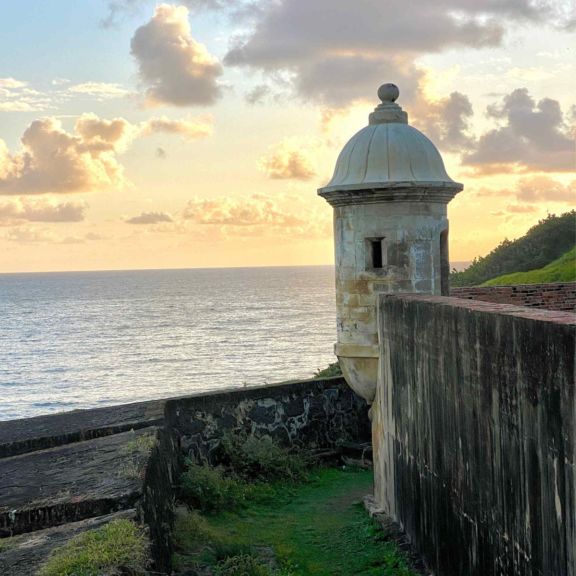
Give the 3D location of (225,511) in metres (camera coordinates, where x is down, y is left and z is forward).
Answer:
(3.55, 1.00, 10.79)

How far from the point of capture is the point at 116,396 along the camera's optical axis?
132ft

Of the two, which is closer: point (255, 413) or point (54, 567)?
point (54, 567)

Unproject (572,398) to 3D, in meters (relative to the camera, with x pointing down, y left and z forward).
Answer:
(0.79, -2.05, 4.88)

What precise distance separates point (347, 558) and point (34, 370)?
46522 mm

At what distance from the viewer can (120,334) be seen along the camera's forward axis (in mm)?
74562

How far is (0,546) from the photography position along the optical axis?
5809 mm

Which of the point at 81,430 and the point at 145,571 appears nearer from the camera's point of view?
the point at 145,571

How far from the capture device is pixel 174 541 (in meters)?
8.41

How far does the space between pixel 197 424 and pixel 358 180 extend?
5.21 metres

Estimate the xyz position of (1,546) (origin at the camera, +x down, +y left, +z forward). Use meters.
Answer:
(2.21, 2.44, 5.79)

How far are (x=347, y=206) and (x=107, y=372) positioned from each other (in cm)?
4199

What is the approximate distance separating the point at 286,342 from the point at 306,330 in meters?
8.97

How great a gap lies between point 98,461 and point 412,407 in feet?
13.2

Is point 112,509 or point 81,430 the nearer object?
point 112,509

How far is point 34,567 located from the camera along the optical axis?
5238 mm

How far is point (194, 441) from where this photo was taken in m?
12.1

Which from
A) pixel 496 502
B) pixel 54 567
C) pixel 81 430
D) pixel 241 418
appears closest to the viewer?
pixel 54 567

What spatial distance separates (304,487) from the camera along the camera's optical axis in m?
12.1

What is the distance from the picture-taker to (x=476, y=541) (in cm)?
683

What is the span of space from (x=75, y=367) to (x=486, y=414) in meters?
49.1

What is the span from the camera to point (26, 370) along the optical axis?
50.8m

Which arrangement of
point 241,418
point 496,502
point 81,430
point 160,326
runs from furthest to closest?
point 160,326
point 241,418
point 81,430
point 496,502
